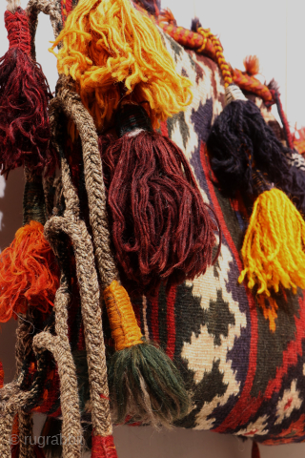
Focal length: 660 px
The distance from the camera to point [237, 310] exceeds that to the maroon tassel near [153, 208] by twelve centimetres.
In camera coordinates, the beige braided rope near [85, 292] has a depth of forty-four centimetres.
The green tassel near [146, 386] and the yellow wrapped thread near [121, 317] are five centimetres apart.
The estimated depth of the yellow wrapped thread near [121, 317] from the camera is forty-five centimetres.
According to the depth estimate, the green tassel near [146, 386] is forty-four centimetres from the camera.
